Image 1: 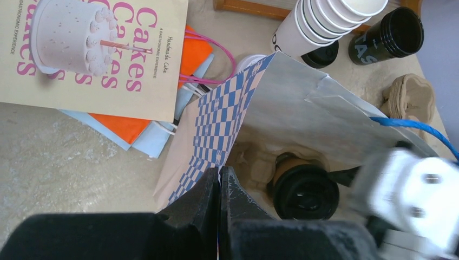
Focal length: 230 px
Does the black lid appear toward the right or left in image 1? right
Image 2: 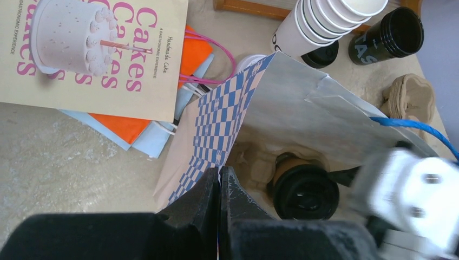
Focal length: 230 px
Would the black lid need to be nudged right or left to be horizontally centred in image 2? left
